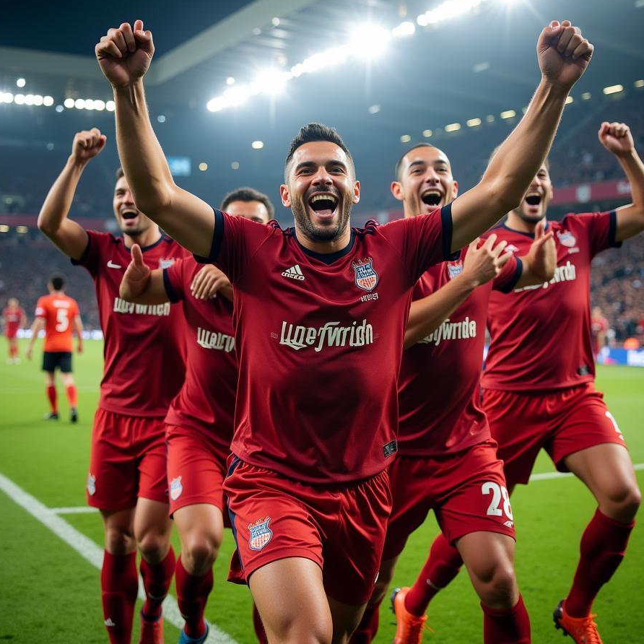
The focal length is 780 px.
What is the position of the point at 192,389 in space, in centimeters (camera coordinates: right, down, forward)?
(-67, 35, 406)

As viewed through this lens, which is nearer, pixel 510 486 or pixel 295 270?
pixel 295 270

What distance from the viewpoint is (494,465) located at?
11.6 feet

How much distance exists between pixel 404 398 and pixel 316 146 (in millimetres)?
1283

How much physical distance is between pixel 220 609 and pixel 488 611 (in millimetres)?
2067

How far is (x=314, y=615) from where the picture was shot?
2.41 metres

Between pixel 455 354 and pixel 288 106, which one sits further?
pixel 288 106

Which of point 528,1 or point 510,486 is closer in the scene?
point 510,486

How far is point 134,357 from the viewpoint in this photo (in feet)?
14.2

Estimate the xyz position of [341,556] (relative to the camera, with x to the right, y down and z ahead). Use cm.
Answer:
(7, 85, 282)

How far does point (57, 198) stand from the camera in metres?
4.11

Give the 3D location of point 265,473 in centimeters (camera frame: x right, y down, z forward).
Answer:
(-20, 55, 279)

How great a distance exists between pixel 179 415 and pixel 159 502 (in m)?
0.44

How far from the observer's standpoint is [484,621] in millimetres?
3134

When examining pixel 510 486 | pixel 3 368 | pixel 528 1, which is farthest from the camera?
pixel 528 1

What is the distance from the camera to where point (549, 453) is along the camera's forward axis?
4315 millimetres

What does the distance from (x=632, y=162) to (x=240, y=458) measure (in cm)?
287

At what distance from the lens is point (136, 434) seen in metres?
4.19

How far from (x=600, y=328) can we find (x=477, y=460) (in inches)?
804

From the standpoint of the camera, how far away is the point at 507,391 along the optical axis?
14.8 feet

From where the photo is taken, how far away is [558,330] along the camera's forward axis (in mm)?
4496

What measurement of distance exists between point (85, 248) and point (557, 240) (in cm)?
277

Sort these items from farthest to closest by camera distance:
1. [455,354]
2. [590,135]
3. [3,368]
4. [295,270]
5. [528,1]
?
[590,135]
[528,1]
[3,368]
[455,354]
[295,270]
